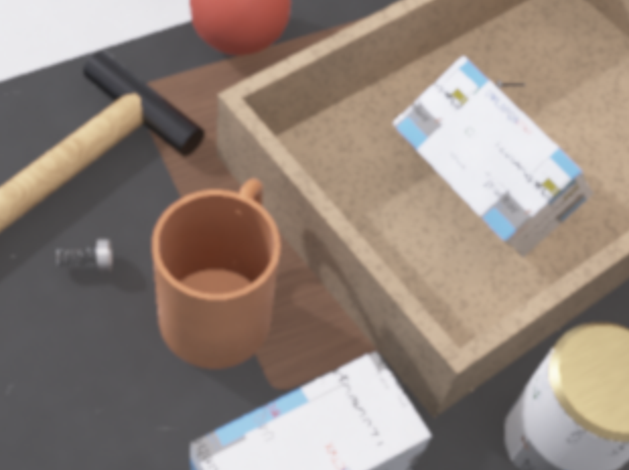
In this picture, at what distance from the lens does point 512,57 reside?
0.84 m

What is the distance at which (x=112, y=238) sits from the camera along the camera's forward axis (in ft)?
2.36

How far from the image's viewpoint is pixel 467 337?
0.70m

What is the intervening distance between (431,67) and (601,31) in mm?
162

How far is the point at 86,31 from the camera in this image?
179.8cm

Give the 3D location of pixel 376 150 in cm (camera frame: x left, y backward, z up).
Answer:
(-4.9, -77.8, 6.6)

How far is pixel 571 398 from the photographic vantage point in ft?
1.86

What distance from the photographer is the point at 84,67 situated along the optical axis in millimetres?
775

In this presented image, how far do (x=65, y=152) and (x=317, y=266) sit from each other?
0.669 ft

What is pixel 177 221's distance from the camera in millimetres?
632

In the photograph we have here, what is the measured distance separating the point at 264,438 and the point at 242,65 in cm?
35.7

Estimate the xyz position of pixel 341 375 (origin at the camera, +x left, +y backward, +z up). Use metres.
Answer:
(-0.016, -0.596, -0.085)

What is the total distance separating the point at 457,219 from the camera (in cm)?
75.2

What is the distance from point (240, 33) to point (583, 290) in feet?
1.06

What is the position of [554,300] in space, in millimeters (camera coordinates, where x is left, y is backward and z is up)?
(-154, -639, -42)

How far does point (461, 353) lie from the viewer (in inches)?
24.14
